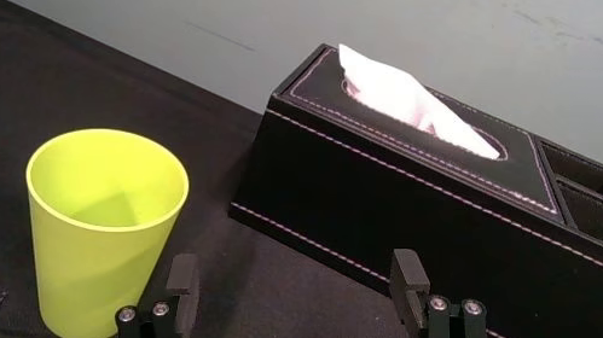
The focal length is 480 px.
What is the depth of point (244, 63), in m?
0.716
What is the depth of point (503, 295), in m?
0.266
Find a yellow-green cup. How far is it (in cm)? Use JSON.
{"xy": [108, 188], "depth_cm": 22.7}
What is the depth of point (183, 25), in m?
0.727
